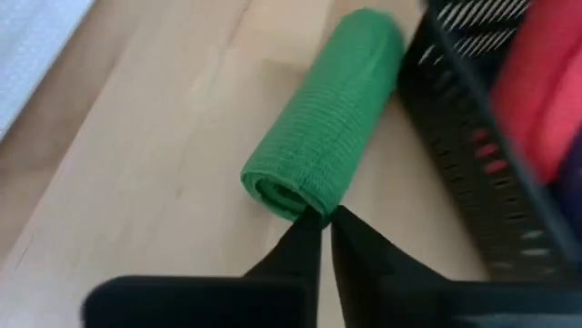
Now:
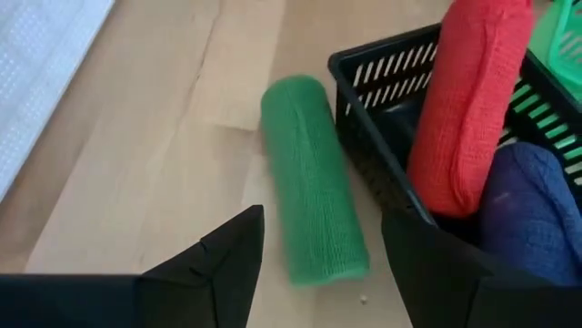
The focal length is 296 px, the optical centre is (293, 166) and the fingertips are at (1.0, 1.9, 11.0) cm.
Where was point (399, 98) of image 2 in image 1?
[478, 53]
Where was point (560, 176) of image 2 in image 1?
out of view
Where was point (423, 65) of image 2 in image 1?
[508, 20]
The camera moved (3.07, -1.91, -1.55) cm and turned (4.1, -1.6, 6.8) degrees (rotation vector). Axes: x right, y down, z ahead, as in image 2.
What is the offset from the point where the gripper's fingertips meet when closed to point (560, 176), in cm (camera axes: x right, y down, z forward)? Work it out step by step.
Match in image 1: out of view, so can't triangulate
Depth ≈ 14.0 cm
Right of the camera ≈ 12.8 cm
Down from the camera ≈ 0.4 cm
Offset = (right, down, depth) - fingertips = (12.8, 0.4, 14.0) - (1.0, 1.9, 11.0) = (11.8, -1.5, 3.0) cm
Between the fingers? no
